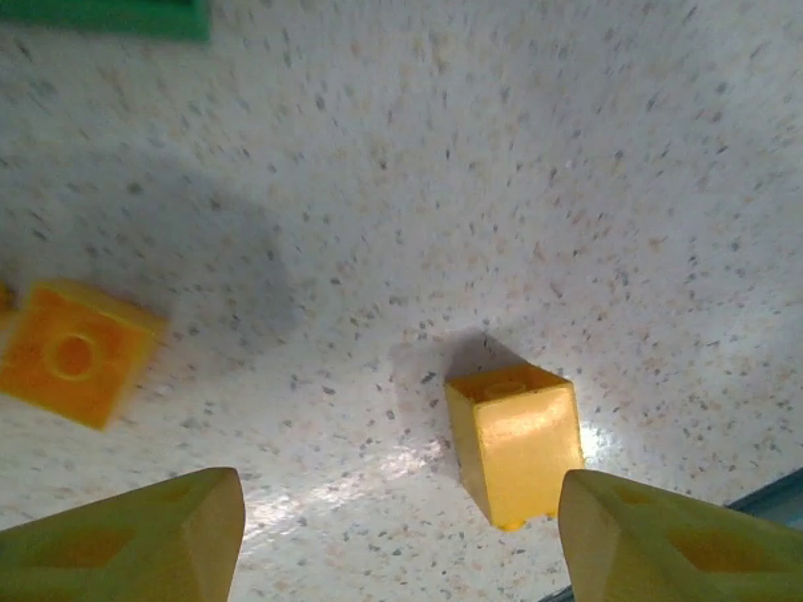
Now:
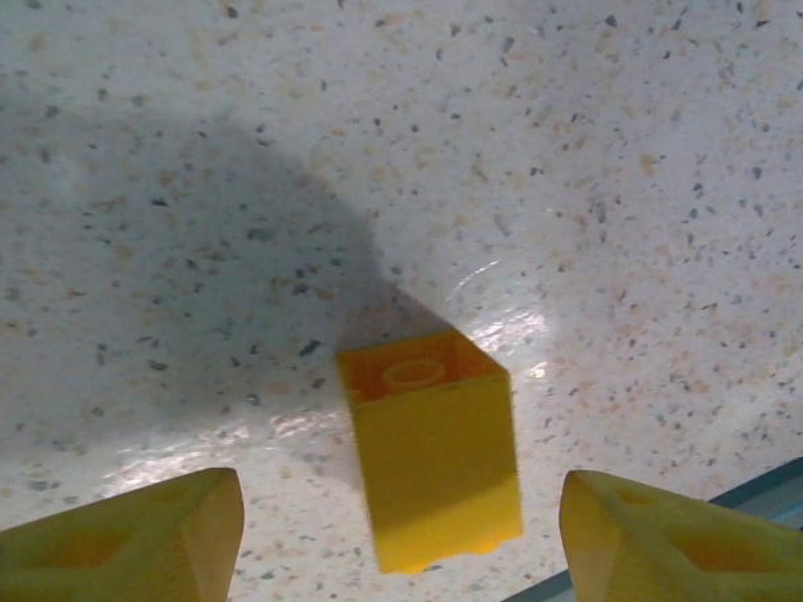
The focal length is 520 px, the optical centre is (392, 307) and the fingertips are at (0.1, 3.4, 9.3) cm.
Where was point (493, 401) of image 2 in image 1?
[563, 402]
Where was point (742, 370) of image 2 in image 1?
[746, 392]
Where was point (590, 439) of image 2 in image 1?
[632, 447]
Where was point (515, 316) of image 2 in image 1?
[569, 353]
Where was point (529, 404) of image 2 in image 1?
[584, 418]
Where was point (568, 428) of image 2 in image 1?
[614, 438]
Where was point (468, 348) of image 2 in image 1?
[540, 373]
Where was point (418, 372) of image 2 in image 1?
[507, 388]
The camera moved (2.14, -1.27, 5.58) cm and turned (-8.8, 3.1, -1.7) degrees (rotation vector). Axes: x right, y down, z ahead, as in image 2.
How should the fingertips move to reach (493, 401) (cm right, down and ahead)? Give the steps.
Match in image 1: (563, 402)
Lens distortion: small
Without the rotation = (563, 402) rotated by (8.8, -3.1, 1.7) degrees = (528, 325)
Parallax in y = 325 − 401 = -76 px
Pixels from centre = 325 − 307 = 18 px
Depth = (focal length × move down − pixels from centre × move ahead) ÷ parallax = (520 × (-1.27) − 18 × 5.58) ÷ (-76) = (-660.4 − 100.44) ÷ (-76) = -760.84 ÷ (-76) = 10.0 cm
Right of the camera = (x − centre x) × depth ÷ focal length = (493 − 392) × 10.0 ÷ 520 = 1.9 cm
Down from the camera = (y − centre y) × depth ÷ focal length = (401 − 307) × 10.0 ÷ 520 = 1.8 cm
Offset = (right, down, depth) − fingertips = (1.9, 1.8, 10.0) − (0.1, 3.4, 9.3) = (1.8, -1.6, 0.7) cm
Between the fingers? maybe
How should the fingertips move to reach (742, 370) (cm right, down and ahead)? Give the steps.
Match in image 1: (746, 392)
Lens distortion: small
Without the rotation = (746, 392) rotated by (8.8, -3.1, 1.7) degrees = (700, 319)
Parallax in y = 319 − 370 = -51 px
Pixels from centre = 319 − 307 = 12 px
Depth = (focal length × move down − pixels from centre × move ahead) ÷ parallax = (520 × (-1.27) − 12 × 5.58) ÷ (-51) = (-660.4 − 66.96) ÷ (-51) = -727.36 ÷ (-51) = 14.3 cm
Right of the camera ≈ 9.8 cm
Down from the camera ≈ 1.7 cm
Offset = (right, down, depth) − fingertips = (9.8, 1.7, 14.3) − (0.1, 3.4, 9.3) = (9.7, -1.7, 5.0) cm
Between the fingers? no
